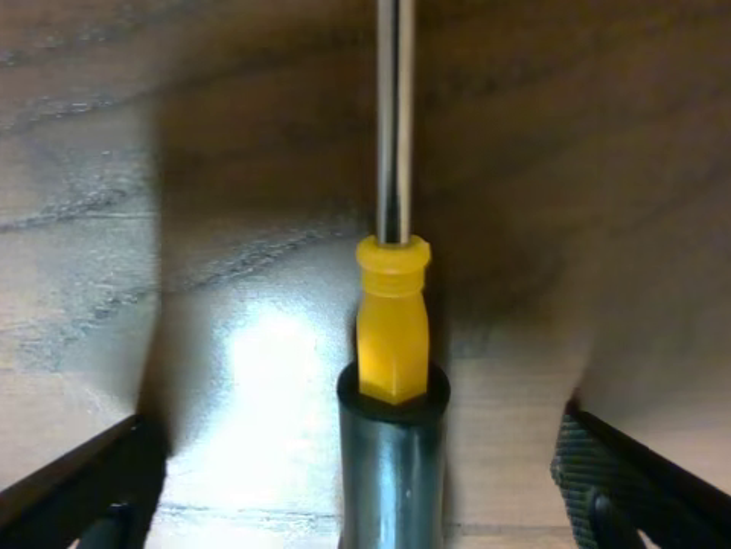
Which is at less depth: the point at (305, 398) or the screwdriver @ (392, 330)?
Checking the point at (305, 398) against the screwdriver @ (392, 330), the one with less depth is the screwdriver @ (392, 330).
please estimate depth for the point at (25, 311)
The depth of the point at (25, 311) is 82 mm.
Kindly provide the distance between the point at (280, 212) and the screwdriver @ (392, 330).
The distance from the point at (280, 212) to the screwdriver @ (392, 330) is 24 mm.
